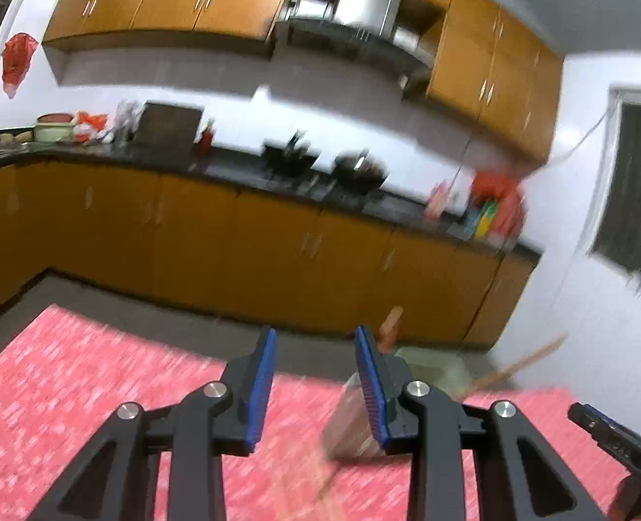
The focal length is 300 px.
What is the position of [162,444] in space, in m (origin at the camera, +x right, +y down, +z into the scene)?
(-0.044, 0.051, 0.062)

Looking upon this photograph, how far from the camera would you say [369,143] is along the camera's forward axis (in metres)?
1.785

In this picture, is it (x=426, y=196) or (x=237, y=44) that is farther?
(x=426, y=196)

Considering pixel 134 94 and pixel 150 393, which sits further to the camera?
pixel 134 94

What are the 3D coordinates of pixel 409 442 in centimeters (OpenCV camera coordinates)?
(2.4, 4.9, 6.6)

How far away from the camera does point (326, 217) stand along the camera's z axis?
134.8 cm

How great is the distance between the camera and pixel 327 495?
254mm

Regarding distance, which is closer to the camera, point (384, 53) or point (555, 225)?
point (384, 53)

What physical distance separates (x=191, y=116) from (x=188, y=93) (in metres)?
0.174

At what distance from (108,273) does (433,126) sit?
2215 millimetres

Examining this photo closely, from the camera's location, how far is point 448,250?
1504 millimetres

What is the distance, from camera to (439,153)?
6.131ft

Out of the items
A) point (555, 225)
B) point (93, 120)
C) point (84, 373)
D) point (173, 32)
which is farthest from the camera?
point (555, 225)

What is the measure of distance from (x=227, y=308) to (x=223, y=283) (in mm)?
148

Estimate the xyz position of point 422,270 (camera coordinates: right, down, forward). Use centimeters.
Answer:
(54.6, 5.1, 152.4)

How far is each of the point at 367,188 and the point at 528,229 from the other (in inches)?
51.09

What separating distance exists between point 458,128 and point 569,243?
43.91 inches

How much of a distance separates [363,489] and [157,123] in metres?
1.962

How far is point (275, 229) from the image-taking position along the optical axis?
133.4 cm

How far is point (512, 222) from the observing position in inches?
68.37

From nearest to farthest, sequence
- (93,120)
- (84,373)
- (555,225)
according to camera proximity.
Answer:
1. (84,373)
2. (93,120)
3. (555,225)

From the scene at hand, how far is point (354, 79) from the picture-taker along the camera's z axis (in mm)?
1622

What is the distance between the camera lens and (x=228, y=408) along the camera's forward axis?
0.074 meters
